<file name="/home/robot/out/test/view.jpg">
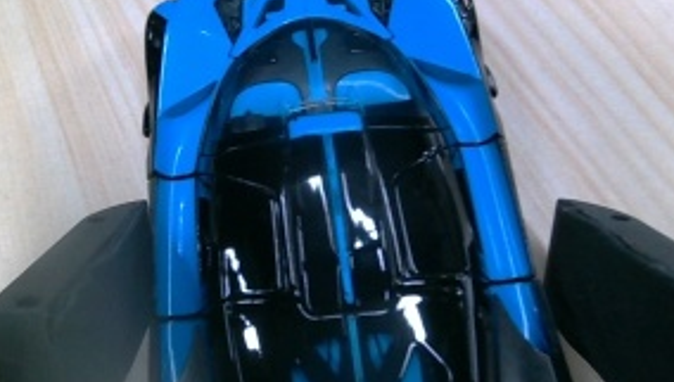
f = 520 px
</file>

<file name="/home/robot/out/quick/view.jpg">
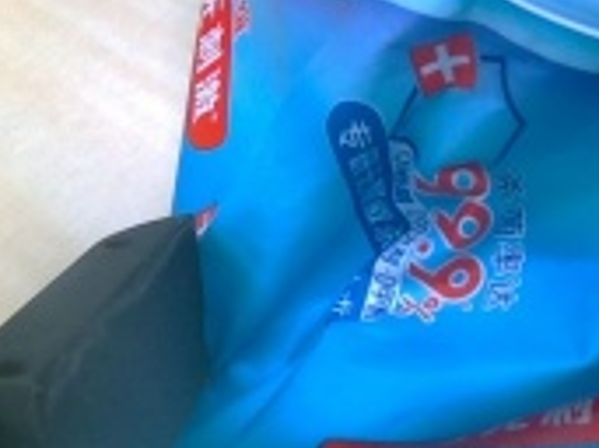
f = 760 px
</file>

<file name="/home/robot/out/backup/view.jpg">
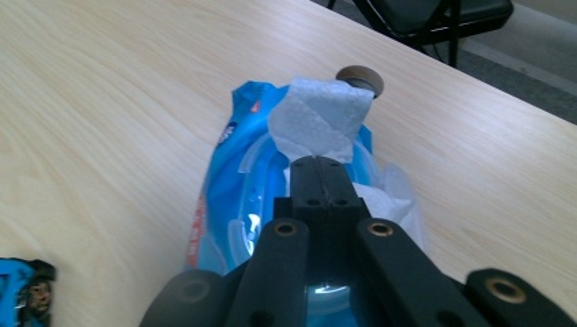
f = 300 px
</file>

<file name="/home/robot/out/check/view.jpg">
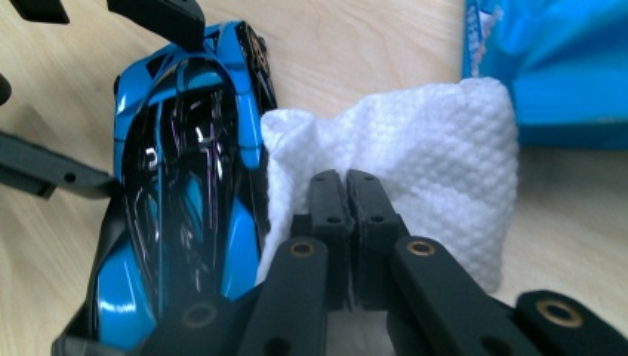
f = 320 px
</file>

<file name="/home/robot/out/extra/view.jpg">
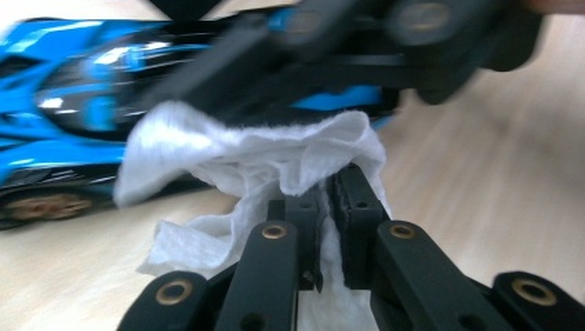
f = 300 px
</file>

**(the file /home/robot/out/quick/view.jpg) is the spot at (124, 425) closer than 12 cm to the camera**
Yes

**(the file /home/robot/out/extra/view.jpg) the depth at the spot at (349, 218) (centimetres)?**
7.1

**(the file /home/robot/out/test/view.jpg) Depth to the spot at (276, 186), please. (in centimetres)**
8.0

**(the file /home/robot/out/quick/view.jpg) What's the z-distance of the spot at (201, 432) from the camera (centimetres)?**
9.1

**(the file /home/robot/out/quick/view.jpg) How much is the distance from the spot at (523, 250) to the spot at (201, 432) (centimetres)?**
4.2

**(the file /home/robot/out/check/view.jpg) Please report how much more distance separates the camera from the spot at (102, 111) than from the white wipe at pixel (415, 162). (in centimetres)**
9.0

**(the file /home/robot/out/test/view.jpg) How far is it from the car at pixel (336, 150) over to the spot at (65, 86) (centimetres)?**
8.4

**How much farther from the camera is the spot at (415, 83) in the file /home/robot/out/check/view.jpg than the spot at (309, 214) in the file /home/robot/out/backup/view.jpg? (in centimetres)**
5.1

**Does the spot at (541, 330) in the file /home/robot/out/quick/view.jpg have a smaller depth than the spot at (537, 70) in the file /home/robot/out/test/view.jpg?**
Yes

